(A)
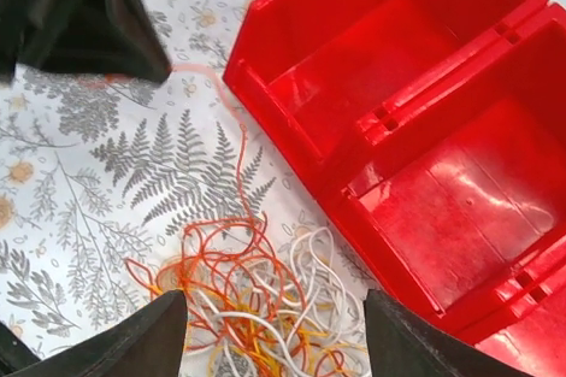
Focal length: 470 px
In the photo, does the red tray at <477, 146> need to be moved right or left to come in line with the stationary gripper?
Left

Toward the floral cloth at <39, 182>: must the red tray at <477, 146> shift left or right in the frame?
Left

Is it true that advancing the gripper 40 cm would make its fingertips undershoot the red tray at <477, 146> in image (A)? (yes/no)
No

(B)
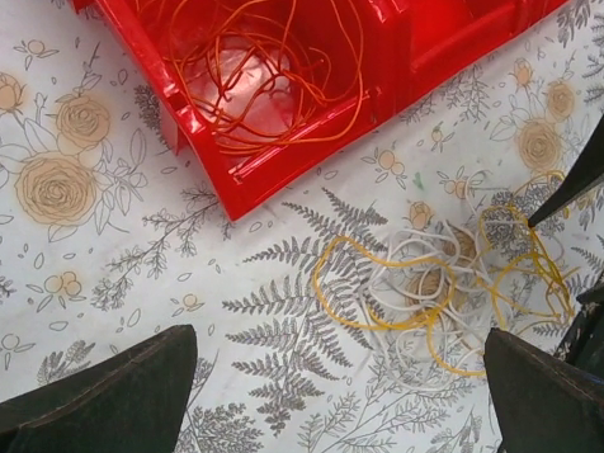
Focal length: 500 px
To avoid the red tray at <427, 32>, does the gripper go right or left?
Left

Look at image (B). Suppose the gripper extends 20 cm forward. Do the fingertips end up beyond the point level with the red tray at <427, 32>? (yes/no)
No

